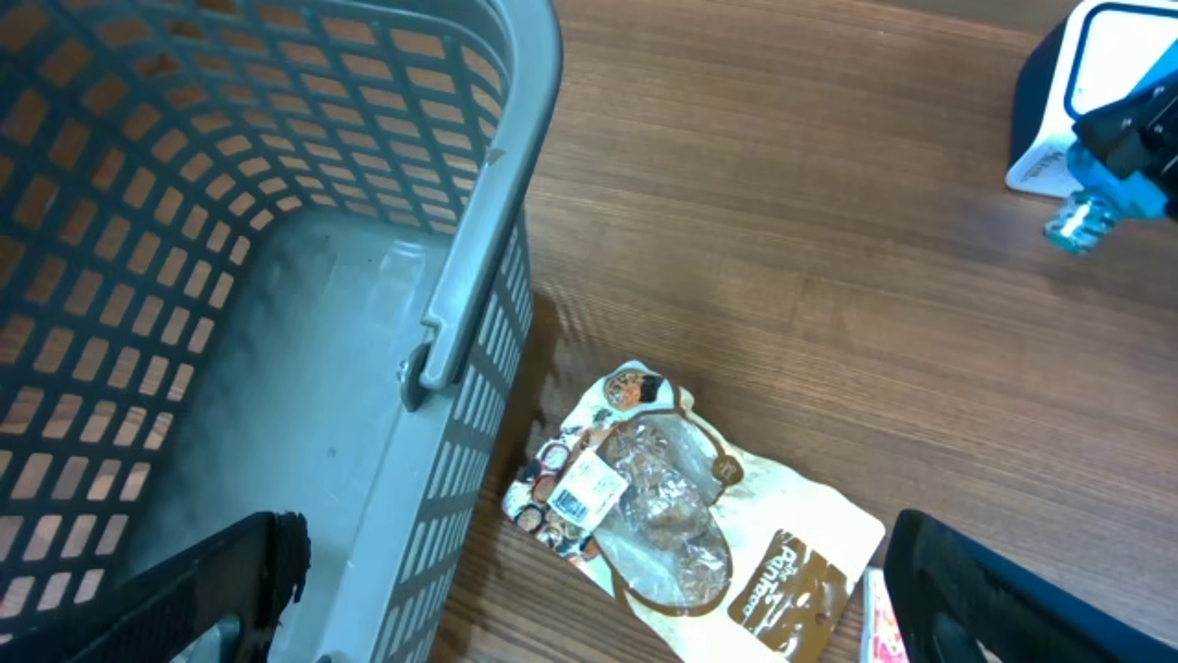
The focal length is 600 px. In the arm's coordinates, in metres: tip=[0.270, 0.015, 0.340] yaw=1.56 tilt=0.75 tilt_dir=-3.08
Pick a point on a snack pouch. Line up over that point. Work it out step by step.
Snack pouch: pixel (726, 546)
Where the gripper would land: (616, 520)
Error right in the image ≈ 0.074 m
Error up in the image ≈ -0.015 m
Image right, in the arm's axes = (cos(yaw), sin(yaw)) = (cos(1.56), sin(1.56)) = (0.011, 1.000)
Image up, in the arm's axes = (-sin(yaw), cos(yaw)) = (-1.000, 0.011)
Move = error right × image right + error up × image up = 0.074 × (0.011, 1.000) + (-0.015) × (-1.000, 0.011) = (0.016, 0.074) m
Goal = tip + move = (0.270, 0.015) + (0.016, 0.074) = (0.286, 0.089) m
Length of the move = √(0.016² + 0.074²) = 0.076 m
Lined up before the move (within 0.02 m)? 0.076 ≥ 0.02, so no
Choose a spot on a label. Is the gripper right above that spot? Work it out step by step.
Label: pixel (591, 487)
Where the gripper would land: (616, 520)
Error right in the image ≈ -0.017 m
Error up in the image ≈ 0.023 m
Image right, in the arm's axes = (cos(yaw), sin(yaw)) = (cos(1.56), sin(1.56)) = (0.011, 1.000)
Image up, in the arm's axes = (-sin(yaw), cos(yaw)) = (-1.000, 0.011)
Move = error right × image right + error up × image up = -0.017 × (0.011, 1.000) + 0.023 × (-1.000, 0.011) = (-0.023, -0.017) m
Goal = tip + move = (0.270, 0.015) + (-0.023, -0.017) = (0.247, -0.002) m
Length of the move = √((-0.023)² + (-0.017)²) = 0.029 m
Lined up (within 0.02 m)? 0.029 ≥ 0.02, so no
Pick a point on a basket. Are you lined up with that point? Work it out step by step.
Basket: pixel (267, 153)
Where the gripper would land: (616, 520)
Error right in the image ≈ -0.243 m
Error up in the image ≈ 0.241 m
Image right, in the arm's axes = (cos(yaw), sin(yaw)) = (cos(1.56), sin(1.56)) = (0.011, 1.000)
Image up, in the arm's axes = (-sin(yaw), cos(yaw)) = (-1.000, 0.011)
Move = error right × image right + error up × image up = -0.243 × (0.011, 1.000) + 0.241 × (-1.000, 0.011) = (-0.244, -0.240) m
Goal = tip + move = (0.270, 0.015) + (-0.244, -0.240) = (0.026, -0.225) m
Length of the move = √((-0.244)² + (-0.240)²) = 0.342 m
Lined up (within 0.02 m)? 0.342 ≥ 0.02, so no
